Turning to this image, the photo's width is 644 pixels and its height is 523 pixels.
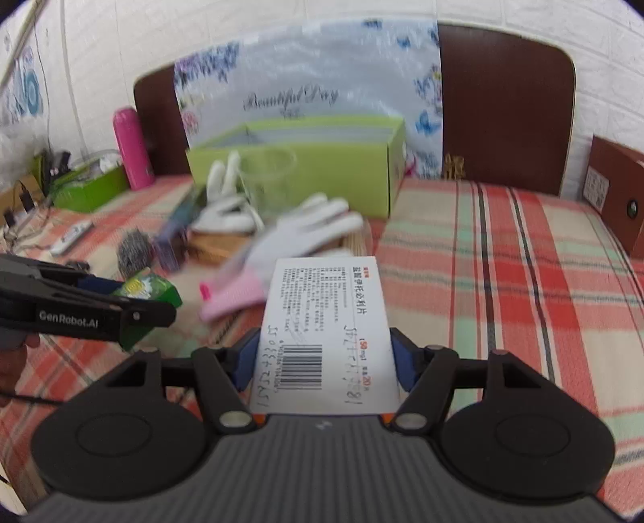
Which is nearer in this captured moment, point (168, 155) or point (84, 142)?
point (168, 155)

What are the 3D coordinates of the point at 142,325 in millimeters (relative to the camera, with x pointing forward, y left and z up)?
(153, 109, -38)

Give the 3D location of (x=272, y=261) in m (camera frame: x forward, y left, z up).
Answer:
(0.248, 0.043, 0.001)

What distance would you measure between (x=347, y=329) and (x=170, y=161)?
25.13 inches

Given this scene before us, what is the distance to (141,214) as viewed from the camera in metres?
0.44

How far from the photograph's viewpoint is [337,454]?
4.7 centimetres

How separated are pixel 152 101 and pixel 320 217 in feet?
1.77

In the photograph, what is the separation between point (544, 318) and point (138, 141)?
0.75 metres

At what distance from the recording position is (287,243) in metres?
0.26

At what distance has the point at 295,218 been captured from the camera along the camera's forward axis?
28.6 centimetres

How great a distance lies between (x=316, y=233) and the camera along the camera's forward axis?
26.6 cm

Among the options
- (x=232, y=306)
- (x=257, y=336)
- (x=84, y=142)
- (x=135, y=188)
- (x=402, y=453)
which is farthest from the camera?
(x=84, y=142)

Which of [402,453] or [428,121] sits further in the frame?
[428,121]

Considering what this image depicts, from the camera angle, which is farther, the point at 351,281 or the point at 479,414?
the point at 351,281

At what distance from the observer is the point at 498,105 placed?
0.33m

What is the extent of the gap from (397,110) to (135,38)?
0.62 meters

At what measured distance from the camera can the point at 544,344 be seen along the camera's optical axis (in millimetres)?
181

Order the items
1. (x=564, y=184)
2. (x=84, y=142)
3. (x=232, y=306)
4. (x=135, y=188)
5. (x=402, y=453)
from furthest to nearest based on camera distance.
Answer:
(x=84, y=142)
(x=135, y=188)
(x=564, y=184)
(x=232, y=306)
(x=402, y=453)

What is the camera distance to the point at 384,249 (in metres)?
0.29

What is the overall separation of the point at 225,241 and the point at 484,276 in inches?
10.08

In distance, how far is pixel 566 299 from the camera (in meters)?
0.21

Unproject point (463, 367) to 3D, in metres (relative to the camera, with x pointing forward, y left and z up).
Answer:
(0.082, -0.044, -0.033)

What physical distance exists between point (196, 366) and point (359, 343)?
7.0 cm
